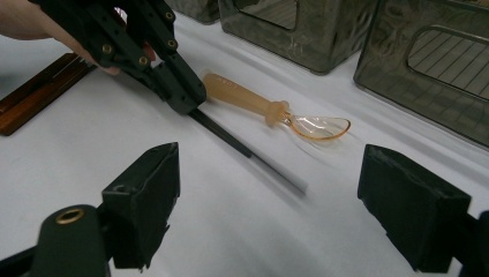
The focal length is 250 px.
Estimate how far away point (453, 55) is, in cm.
23.0
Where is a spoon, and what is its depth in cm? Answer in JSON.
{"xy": [318, 128], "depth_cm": 18.7}
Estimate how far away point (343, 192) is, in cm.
15.2
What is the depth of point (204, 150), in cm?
18.1
